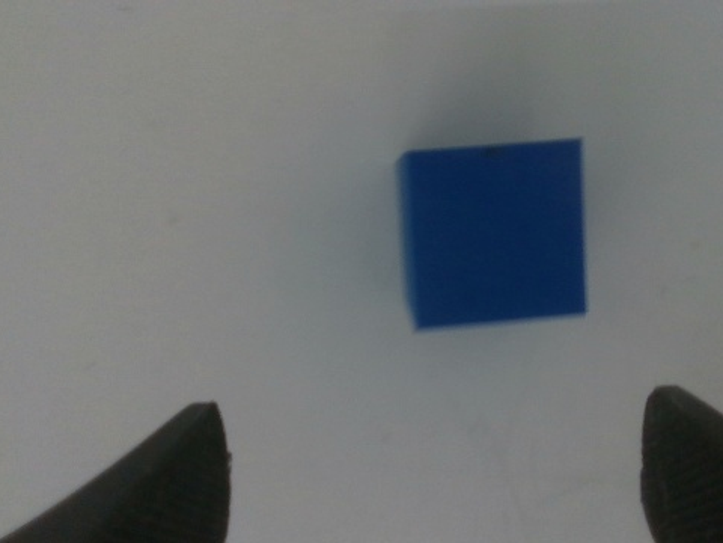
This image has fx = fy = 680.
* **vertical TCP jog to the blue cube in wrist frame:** up by 1.0 cm
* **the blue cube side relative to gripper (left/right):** right
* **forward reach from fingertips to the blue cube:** 8.3 cm
